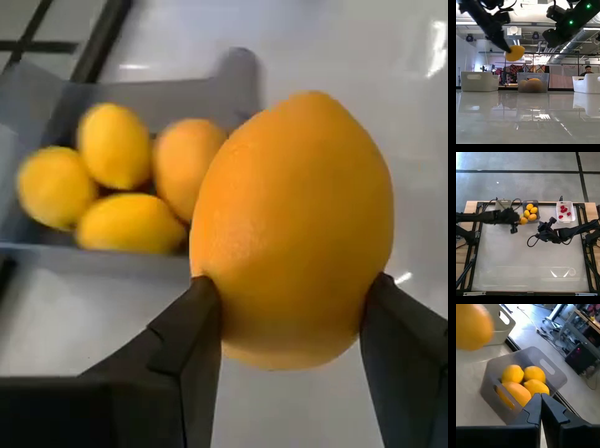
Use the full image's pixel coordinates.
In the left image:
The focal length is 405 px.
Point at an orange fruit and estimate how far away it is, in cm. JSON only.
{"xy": [294, 231], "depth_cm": 9.2}
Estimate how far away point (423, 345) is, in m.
0.069
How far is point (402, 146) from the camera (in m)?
0.285
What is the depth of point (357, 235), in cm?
9.5
